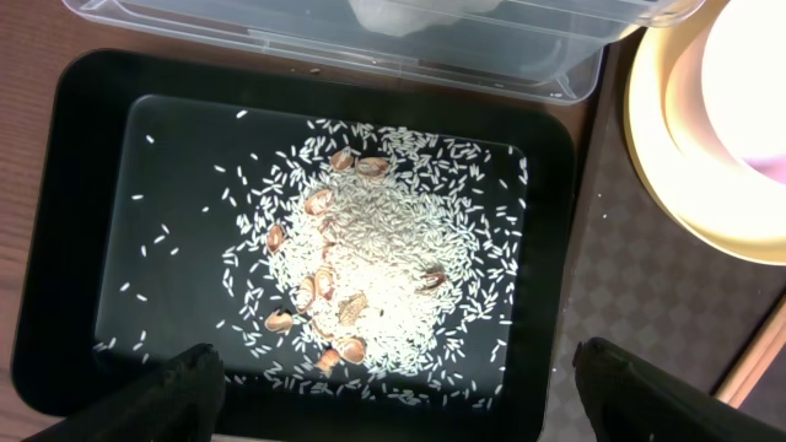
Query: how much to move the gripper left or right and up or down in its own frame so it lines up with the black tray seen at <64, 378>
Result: 180 millimeters to the left, 99 millimeters down.
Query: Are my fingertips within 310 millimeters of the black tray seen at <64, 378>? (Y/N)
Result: Y.
